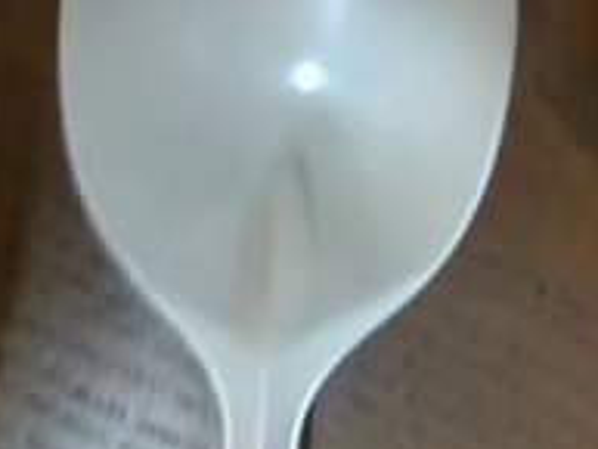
The surface at 280,171 is how far from the camera?
Answer:
roughly 9.1 centimetres
Please tell me the depth of the surface at 382,205 as seen from the camera.
Answer:
roughly 9.2 centimetres
Distance between the surface at 295,119 and the surface at 515,252 please
Answer:
roughly 2.9 centimetres
